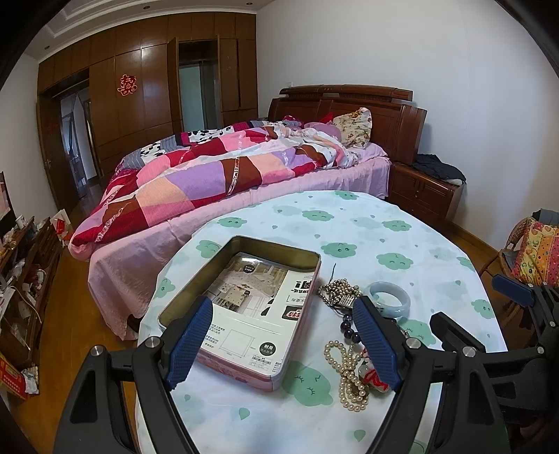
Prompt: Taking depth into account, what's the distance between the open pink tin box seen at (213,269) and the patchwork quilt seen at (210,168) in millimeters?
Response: It's about 722 millimetres.

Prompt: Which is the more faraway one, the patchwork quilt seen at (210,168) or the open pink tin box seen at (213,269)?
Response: I'd go with the patchwork quilt.

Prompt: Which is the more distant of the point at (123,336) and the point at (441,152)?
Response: The point at (441,152) lies farther out.

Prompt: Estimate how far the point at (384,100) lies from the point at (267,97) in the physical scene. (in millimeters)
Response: ~2121 millimetres

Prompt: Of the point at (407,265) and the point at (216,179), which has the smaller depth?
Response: It looks like the point at (407,265) is nearer.

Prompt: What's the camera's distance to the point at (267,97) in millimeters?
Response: It's roughly 2839 millimetres from the lens.

